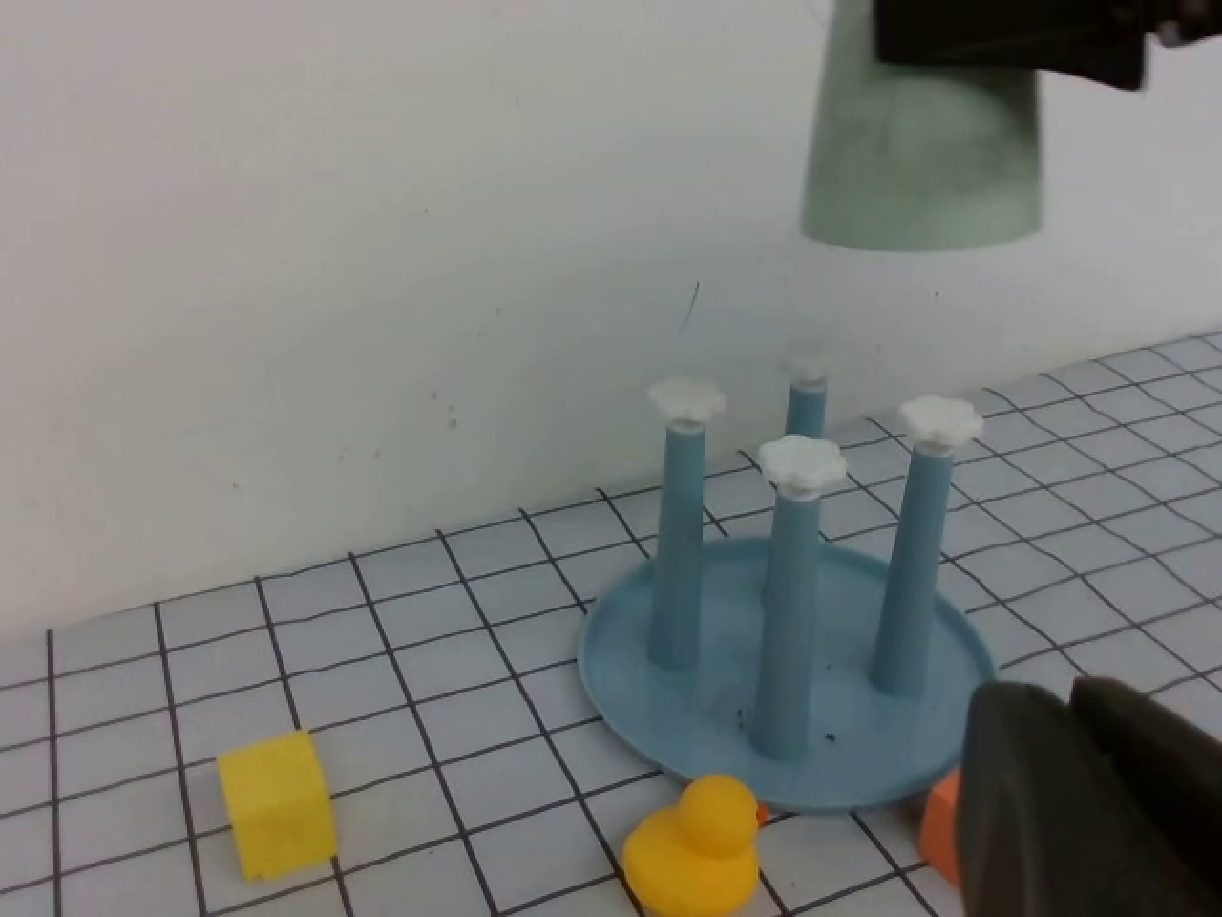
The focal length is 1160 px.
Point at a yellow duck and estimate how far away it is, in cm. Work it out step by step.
Pixel: (690, 858)
Opposite edges: (625, 846), (753, 846)
Apparent size = 753 - 625 = 128 px
True size ≈ 4.8 cm
Depth = focal length * true size / apparent size = 1160 * 4.8 / 128 = 43.5 cm
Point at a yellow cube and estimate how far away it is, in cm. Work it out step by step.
Pixel: (277, 801)
Opposite edges: (263, 742), (295, 870)
Apparent size = sqrt((295 - 263)^2 + (870 - 742)^2) = 132 px
True size ≈ 5.0 cm
Depth = focal length * true size / apparent size = 1160 * 5.0 / 132 = 43.9 cm
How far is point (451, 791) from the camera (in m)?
0.490
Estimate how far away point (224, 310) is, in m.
0.564
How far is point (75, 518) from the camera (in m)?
0.575
